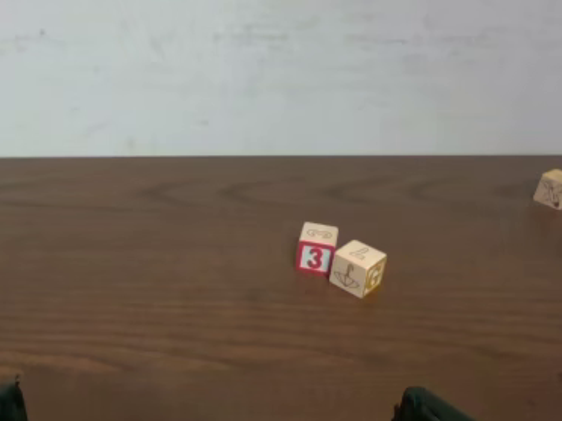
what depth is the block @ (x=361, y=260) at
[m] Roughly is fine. Estimated at 0.37 m.
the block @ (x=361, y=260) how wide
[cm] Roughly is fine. Looks like 4 cm.
